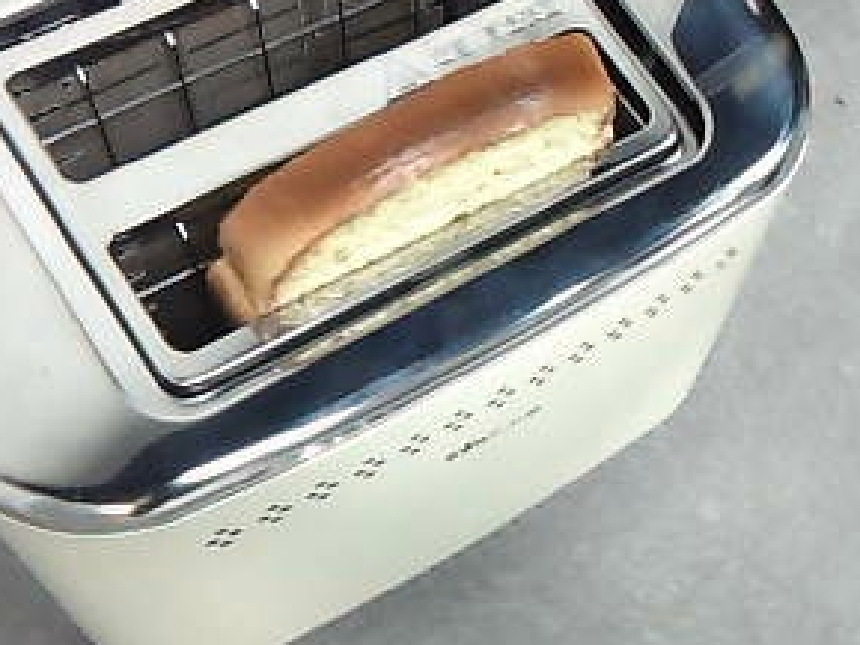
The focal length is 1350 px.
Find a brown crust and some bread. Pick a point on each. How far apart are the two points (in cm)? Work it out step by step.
Brown crust: at (537, 81), depth ≈ 33.8 cm
Bread: at (504, 132), depth ≈ 33.3 cm
Offset across the image ≈ 1.6 cm
Depth offset = 33.8 - 33.3 = 0.5 cm
Straight-line distance = √(offset across the image² + depth offset²) = √(1.6² + 0.5²) = 1.7 cm
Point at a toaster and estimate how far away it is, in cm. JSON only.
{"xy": [22, 161], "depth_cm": 32.9}
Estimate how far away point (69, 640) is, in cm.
46.5
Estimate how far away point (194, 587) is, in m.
0.364
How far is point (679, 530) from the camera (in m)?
0.517
